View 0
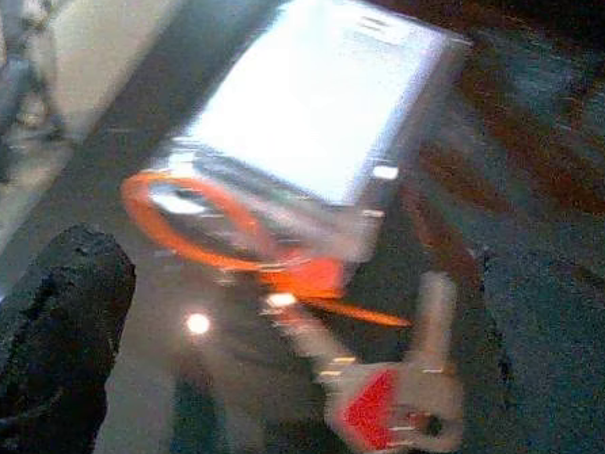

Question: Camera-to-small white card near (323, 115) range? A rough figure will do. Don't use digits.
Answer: seventeen centimetres

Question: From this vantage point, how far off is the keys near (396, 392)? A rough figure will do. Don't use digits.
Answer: fourteen centimetres

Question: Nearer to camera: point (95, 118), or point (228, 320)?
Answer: point (228, 320)

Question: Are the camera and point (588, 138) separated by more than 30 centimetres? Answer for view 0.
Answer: no

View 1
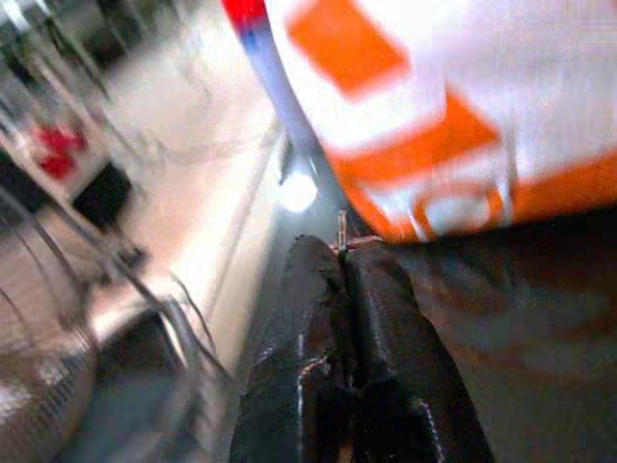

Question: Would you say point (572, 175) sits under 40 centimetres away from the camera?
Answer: yes

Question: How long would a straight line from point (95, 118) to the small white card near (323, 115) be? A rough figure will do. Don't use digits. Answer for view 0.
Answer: eight centimetres

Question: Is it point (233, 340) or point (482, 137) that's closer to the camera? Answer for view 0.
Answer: point (233, 340)

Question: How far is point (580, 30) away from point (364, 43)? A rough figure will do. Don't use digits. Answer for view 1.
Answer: nine centimetres

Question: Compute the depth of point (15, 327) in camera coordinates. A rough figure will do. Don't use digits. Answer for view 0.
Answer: seven centimetres

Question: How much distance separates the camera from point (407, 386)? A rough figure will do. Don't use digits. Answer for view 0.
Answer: fourteen centimetres

